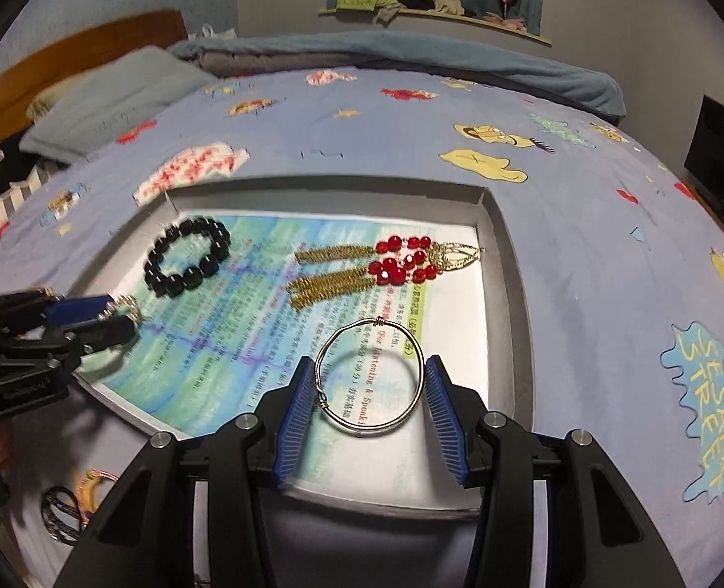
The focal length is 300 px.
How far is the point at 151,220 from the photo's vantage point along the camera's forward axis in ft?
0.745

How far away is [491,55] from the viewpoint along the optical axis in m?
0.695

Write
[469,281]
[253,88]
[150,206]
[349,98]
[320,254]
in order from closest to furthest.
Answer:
1. [469,281]
2. [320,254]
3. [150,206]
4. [349,98]
5. [253,88]

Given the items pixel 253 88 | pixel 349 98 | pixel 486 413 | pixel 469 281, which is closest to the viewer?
pixel 486 413

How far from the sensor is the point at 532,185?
264mm

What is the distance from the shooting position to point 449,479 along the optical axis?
10.2 centimetres

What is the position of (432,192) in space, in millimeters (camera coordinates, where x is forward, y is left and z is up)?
(197, -49, 71)

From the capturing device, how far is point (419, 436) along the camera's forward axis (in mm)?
117

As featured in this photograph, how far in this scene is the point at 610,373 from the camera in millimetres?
124

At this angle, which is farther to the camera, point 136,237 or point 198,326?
point 136,237

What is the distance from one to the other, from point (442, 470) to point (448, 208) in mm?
167

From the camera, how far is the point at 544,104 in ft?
1.998

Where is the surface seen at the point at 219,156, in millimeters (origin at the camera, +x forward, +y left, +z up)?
(336, 191, 183)

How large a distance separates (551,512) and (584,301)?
0.511 ft

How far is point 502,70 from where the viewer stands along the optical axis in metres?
0.695

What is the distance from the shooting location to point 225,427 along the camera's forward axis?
74mm

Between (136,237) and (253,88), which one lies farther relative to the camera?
(253,88)

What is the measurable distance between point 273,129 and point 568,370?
0.466 m

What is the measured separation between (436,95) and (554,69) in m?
0.592

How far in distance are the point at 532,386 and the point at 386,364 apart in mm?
71

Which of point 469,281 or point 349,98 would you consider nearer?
point 469,281

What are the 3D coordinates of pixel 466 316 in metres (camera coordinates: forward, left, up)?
(0.156, -0.057, -0.012)

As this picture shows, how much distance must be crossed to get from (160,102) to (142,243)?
30.50 inches
